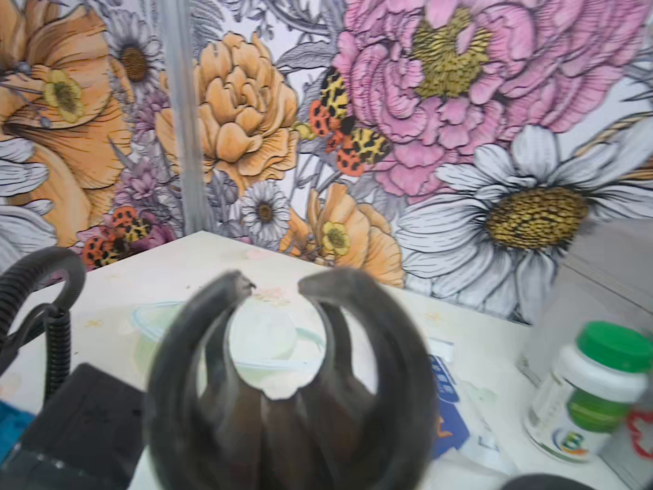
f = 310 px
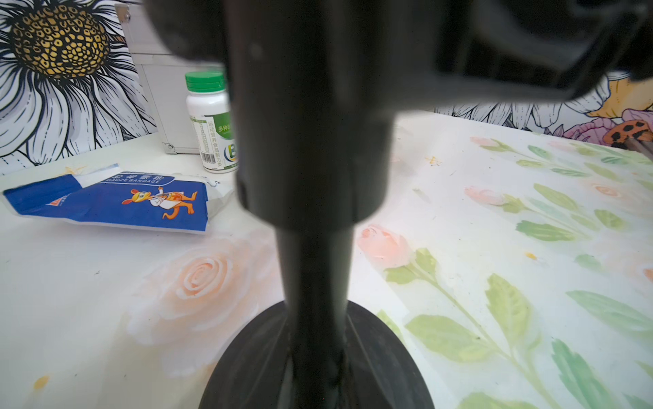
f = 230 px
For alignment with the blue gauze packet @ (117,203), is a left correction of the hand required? yes
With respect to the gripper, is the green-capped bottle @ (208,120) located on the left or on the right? Should be left.
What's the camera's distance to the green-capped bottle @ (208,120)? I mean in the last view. It's roughly 263 millimetres from the lens.
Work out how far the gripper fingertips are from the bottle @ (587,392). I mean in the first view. Roughly 260 millimetres.
